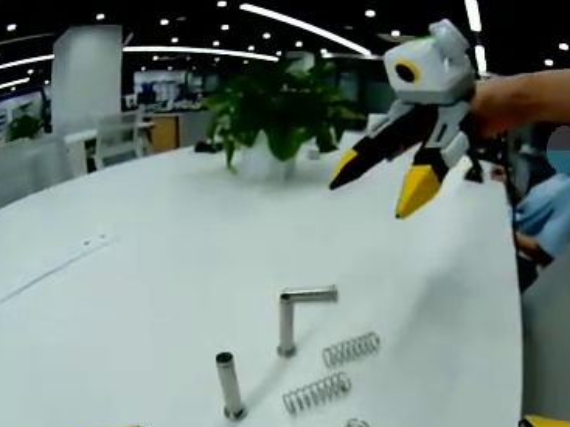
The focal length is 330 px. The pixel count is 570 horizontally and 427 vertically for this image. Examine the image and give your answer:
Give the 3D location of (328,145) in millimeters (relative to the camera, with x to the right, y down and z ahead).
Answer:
(104, -171, 802)

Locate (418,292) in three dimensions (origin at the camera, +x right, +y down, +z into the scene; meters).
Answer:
(0.159, 0.092, 0.361)

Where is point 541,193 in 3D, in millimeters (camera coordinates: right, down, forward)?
(883, -118, 903)

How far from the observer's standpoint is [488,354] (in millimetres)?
255

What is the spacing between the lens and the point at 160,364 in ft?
0.83

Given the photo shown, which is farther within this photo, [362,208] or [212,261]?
[362,208]

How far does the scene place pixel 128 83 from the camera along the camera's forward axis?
5.23 m

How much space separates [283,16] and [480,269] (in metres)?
5.83

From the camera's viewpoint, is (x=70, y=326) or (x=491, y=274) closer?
(x=70, y=326)

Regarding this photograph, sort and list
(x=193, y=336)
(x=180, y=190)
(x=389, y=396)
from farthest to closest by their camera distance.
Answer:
(x=180, y=190), (x=193, y=336), (x=389, y=396)

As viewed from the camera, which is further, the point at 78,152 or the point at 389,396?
the point at 78,152

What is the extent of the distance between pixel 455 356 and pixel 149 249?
0.42 metres

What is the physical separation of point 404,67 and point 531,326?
0.33 metres

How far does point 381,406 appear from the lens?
0.21 m

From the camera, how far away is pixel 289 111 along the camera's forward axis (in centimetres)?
71.0

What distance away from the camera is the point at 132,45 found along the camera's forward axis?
202.12 inches

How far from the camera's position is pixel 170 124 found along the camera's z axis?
447.7 cm

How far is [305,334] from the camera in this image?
294 mm

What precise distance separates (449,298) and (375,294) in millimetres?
94

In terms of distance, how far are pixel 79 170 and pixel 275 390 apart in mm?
2839

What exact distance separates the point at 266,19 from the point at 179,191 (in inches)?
230.77

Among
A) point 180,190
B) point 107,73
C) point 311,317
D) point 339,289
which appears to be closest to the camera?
point 311,317

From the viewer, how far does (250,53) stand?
6.12 m
